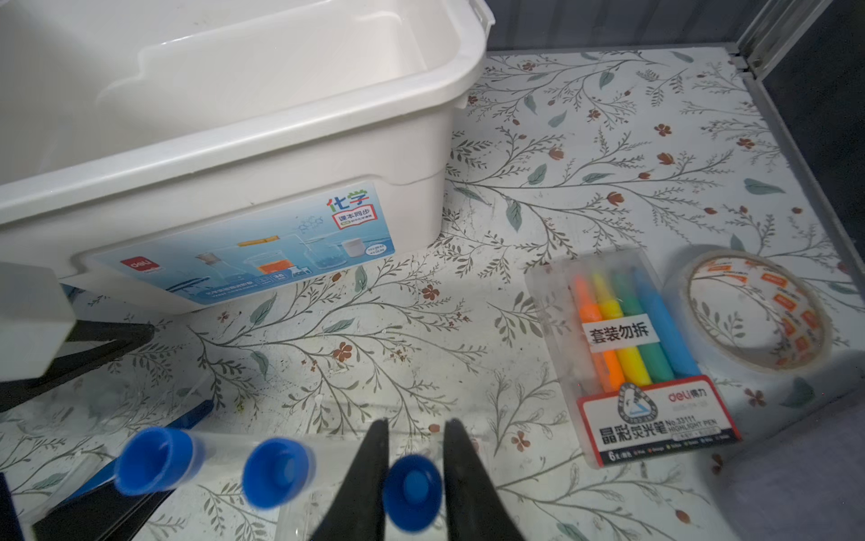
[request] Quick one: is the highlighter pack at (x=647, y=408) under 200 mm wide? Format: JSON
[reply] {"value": true}
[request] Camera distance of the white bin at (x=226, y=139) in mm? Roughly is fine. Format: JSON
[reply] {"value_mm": 132}
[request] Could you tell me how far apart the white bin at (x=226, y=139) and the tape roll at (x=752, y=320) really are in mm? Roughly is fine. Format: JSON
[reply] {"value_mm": 371}
